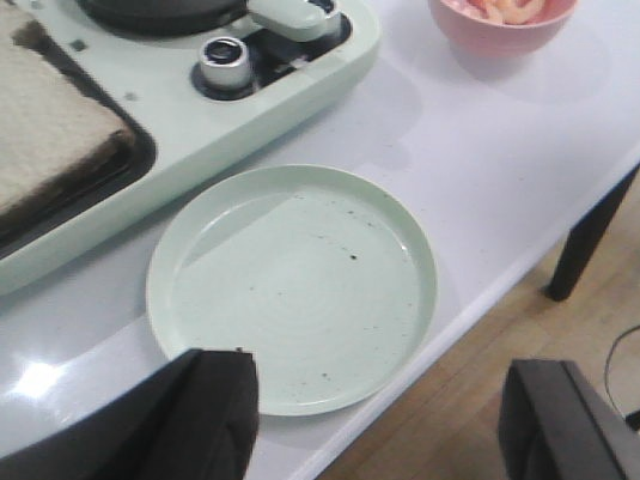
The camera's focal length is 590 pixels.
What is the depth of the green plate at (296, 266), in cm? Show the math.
True span ≈ 18.2 cm
Edge pixels: (178, 215), (412, 355)
Span in the image = √((412 − 178)² + (355 − 215)²) = 273 px
Distance from the camera = focal length × true span ÷ span in the image = 590 × 18.2 ÷ 273 = 39.3 cm
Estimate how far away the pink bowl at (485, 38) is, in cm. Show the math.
True span ≈ 9.9 cm
Edge pixels: (439, 28), (560, 28)
Span in the image = 560 − 439 = 121 px
Distance from the camera = focal length × true span ÷ span in the image = 590 × 9.9 ÷ 121 = 48.3 cm
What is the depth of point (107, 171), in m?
0.362
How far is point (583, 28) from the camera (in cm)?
56.5
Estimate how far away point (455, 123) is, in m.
0.489
